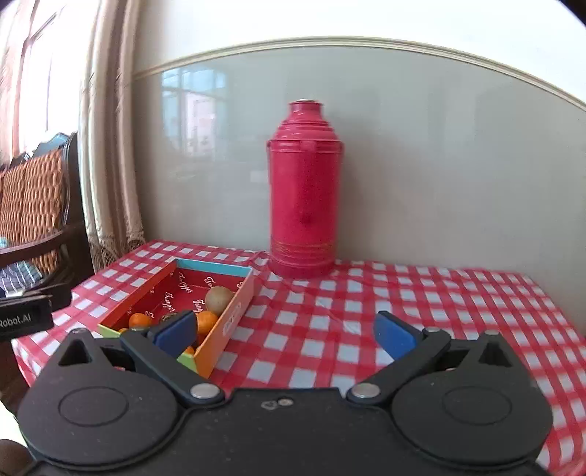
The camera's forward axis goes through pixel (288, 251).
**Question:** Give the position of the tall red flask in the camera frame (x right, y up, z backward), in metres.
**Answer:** (0.036, 0.176, -0.461)

